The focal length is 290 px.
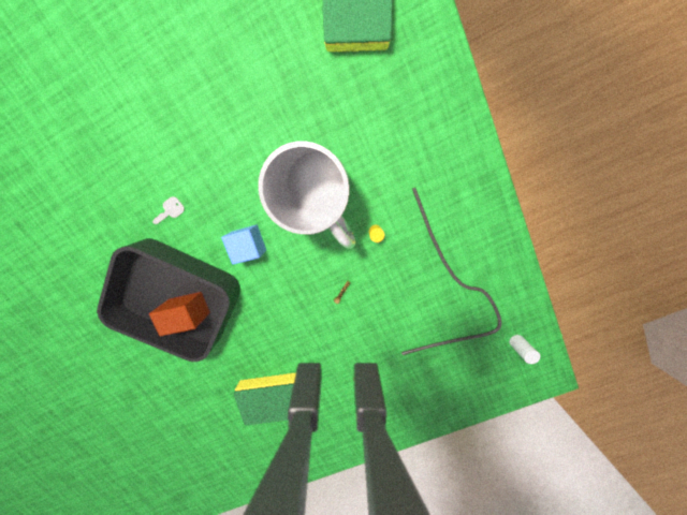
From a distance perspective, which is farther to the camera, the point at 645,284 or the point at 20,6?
the point at 645,284

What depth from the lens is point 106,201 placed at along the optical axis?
35.5 centimetres

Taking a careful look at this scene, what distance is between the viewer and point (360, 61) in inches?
12.04

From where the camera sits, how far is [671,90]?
883 millimetres

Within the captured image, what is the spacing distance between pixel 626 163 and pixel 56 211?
1425mm

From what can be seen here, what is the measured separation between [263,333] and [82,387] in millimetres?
300

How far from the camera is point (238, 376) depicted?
0.428m

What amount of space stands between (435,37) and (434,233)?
0.676 feet

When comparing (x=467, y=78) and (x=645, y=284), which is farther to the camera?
(x=645, y=284)

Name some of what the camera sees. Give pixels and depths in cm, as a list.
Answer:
- bolt [341, 292]: 37.7 cm
- tray [159, 284]: 38.3 cm
- key [171, 209]: 35.3 cm
- cap [376, 233]: 33.9 cm
- block [244, 244]: 33.2 cm
- mug [306, 191]: 34.3 cm

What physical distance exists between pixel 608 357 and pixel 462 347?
3.952 feet

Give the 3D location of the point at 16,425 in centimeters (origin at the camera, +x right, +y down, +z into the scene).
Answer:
(-52.1, 26.8, 46.5)

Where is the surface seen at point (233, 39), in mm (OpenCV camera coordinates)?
(-114, -226, 302)

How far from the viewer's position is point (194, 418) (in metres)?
0.454

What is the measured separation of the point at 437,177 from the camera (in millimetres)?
339

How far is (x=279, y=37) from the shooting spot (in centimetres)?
30.1

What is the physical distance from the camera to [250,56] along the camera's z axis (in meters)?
0.306
